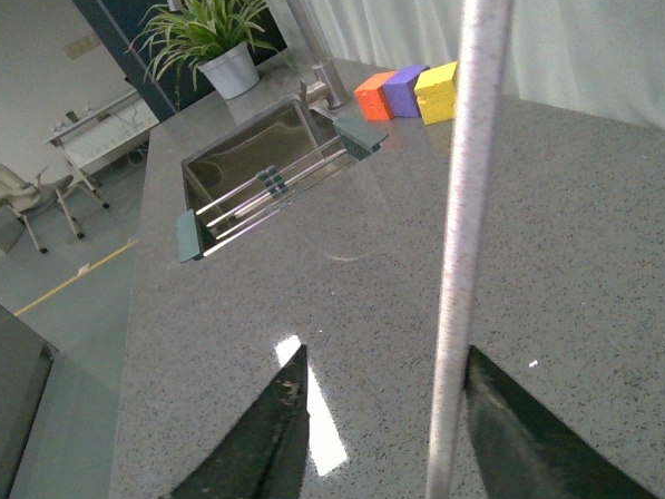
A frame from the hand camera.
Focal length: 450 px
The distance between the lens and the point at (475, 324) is 355 mm.
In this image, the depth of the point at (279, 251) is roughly 595 mm.
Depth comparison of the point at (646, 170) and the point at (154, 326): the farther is the point at (154, 326).
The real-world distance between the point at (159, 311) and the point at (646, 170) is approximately 593 mm.
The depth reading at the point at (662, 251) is 327 mm.
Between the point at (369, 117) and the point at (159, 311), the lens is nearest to the point at (159, 311).
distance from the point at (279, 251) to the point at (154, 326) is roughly 195 mm
